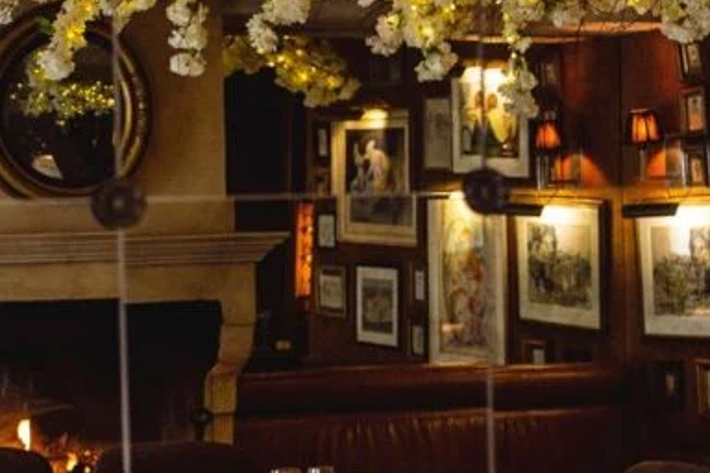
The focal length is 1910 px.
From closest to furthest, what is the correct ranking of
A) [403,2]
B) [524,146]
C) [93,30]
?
1. [403,2]
2. [93,30]
3. [524,146]

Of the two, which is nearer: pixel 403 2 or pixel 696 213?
pixel 403 2

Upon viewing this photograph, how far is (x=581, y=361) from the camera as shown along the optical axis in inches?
305

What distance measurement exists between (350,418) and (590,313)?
129 cm

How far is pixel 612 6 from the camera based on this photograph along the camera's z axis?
469 centimetres

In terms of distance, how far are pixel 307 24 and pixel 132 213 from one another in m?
5.96

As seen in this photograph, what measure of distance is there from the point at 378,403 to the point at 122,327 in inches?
222

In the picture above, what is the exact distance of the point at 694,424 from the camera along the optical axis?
721cm

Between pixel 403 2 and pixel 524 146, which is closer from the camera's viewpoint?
pixel 403 2

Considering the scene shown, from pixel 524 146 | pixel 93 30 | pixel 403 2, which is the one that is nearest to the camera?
pixel 403 2

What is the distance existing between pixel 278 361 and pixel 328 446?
2.30ft

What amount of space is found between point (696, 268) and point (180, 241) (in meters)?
1.89

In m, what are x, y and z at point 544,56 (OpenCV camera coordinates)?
(0.76, -0.72, 7.79)

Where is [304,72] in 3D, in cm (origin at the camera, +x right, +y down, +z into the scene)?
(-20, -66, 771)

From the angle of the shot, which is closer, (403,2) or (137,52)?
(403,2)

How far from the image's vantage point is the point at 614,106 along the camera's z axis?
754 centimetres

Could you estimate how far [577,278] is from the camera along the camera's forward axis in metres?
7.73

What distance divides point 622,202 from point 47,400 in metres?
2.35

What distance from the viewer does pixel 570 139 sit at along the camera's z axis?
7.69m

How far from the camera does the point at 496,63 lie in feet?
25.8

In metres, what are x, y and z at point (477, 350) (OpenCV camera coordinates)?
(0.51, 0.48, 8.06)

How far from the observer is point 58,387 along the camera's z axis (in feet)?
23.1

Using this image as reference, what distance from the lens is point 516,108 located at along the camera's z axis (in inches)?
210
